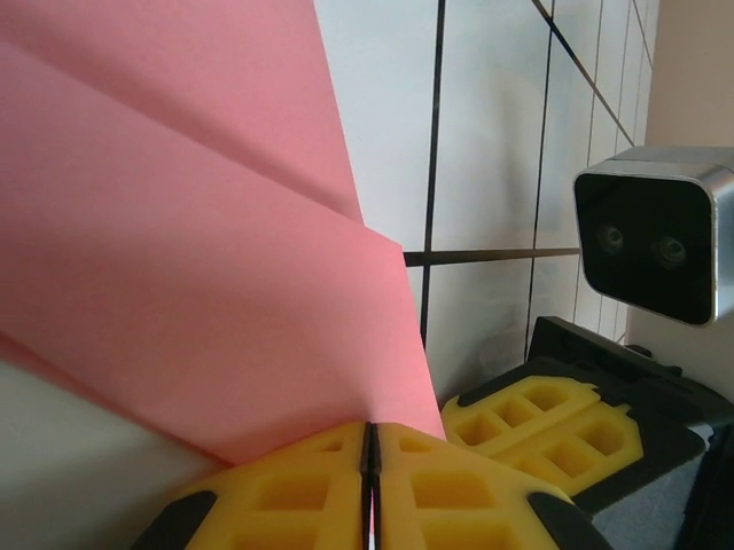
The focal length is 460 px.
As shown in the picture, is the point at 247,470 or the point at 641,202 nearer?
the point at 247,470

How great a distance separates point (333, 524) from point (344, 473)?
12 mm

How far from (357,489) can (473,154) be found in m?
0.111

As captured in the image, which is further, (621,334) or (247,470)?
(621,334)

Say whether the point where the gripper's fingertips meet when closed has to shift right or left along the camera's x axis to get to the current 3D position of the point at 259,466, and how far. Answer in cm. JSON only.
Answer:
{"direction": "left", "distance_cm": 1.8}

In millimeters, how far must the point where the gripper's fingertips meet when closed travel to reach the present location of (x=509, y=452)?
42

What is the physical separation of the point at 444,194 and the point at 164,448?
0.096 m

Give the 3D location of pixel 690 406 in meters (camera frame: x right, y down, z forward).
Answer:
(0.084, 0.033, 0.116)

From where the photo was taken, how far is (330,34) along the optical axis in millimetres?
87

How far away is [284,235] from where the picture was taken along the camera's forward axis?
0.237ft

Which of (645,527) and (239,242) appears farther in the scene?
(645,527)

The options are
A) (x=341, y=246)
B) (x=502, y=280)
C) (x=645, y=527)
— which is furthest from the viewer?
(x=502, y=280)

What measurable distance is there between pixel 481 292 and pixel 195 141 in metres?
0.118

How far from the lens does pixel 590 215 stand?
13.6 centimetres

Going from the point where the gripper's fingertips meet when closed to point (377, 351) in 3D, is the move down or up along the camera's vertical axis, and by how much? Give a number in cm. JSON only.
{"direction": "up", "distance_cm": 2.0}

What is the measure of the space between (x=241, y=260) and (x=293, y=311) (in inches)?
0.49

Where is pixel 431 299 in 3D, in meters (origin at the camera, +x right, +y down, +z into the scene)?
(0.019, 0.006, 0.131)

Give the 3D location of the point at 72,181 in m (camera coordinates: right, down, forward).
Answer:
(-0.035, -0.011, 0.053)

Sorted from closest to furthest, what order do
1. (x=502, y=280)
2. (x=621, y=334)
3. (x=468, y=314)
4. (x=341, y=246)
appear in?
(x=341, y=246)
(x=468, y=314)
(x=502, y=280)
(x=621, y=334)

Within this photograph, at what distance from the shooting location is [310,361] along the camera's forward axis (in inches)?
3.07

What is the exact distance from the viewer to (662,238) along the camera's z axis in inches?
4.62

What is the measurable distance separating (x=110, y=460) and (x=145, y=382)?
1.1 cm

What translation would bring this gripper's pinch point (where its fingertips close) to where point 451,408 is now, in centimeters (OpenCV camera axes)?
(2.4, 0.5, 4.1)

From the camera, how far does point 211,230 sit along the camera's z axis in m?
0.064

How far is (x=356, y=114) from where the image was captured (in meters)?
0.096

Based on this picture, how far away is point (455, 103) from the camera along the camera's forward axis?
131 millimetres

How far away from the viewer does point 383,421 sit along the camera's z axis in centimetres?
9.4
